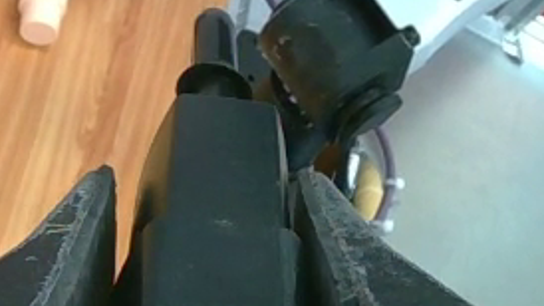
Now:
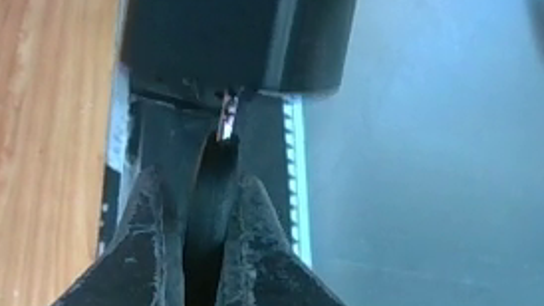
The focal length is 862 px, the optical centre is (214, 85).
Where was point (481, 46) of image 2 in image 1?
[538, 242]
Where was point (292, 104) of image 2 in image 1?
hidden
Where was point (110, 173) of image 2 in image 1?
out of view
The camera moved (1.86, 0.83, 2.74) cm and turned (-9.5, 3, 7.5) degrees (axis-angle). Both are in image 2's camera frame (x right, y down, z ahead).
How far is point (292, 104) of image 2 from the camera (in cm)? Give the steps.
Match in image 1: hidden, so can't triangulate
Estimated depth: about 57.0 cm
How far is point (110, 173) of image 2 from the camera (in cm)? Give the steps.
Match in image 1: out of view, so can't triangulate
Estimated depth: about 48.2 cm
